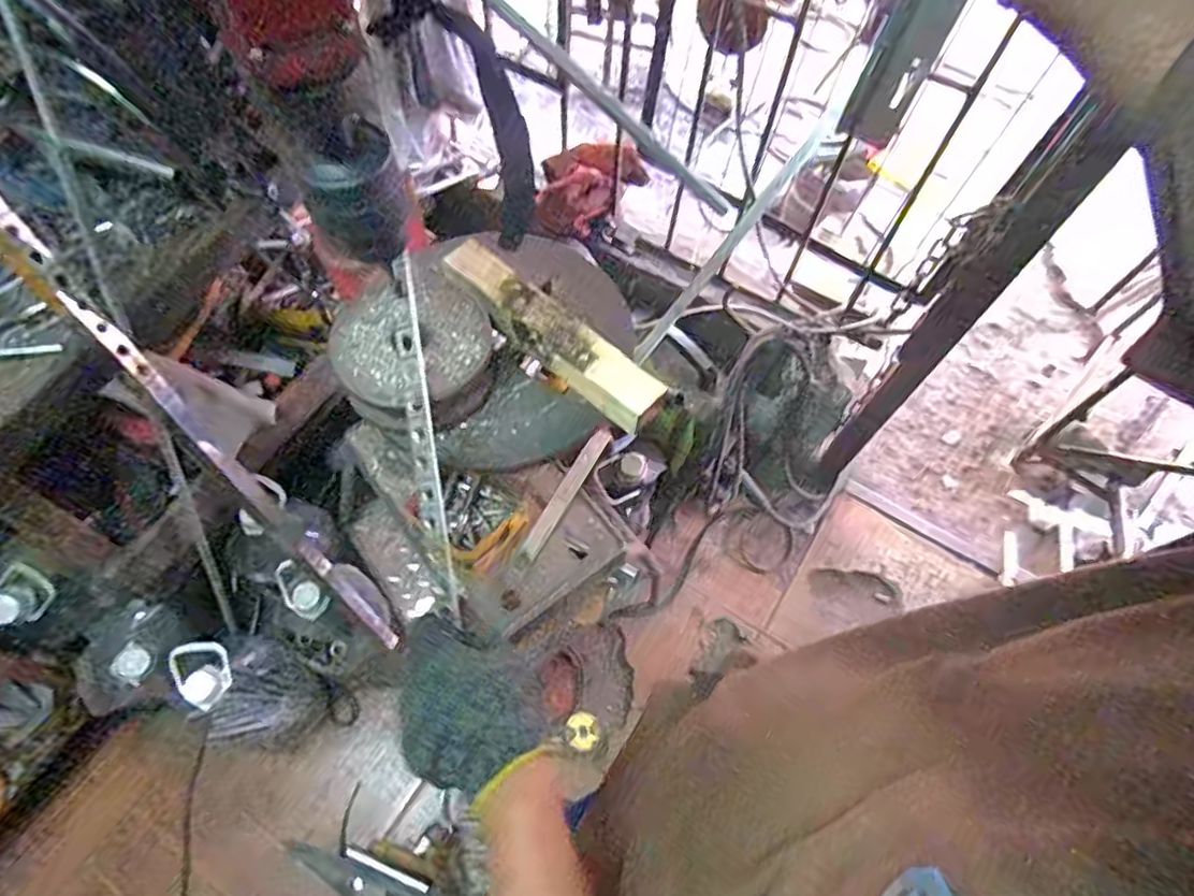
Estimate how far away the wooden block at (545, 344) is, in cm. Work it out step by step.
Edges: (449, 249), (647, 411)
Physical span ≈ 21.9 cm
Span in pixels = √((647 - 449)² + (411 - 249)²) = 256 px
Focal length ≈ 660 px
Depth = focal length × physical span / span in pixels = 660 × 21.9 / 256 = 56.5 cm
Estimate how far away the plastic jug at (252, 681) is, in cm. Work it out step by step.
Edges: (184, 683), (323, 684)
Physical span ≈ 23.5 cm
Span in pixels = √((323 - 184)² + (684 - 683)²) = 139 px
Depth = focal length × physical span / span in pixels = 660 × 23.5 / 139 = 111.6 cm
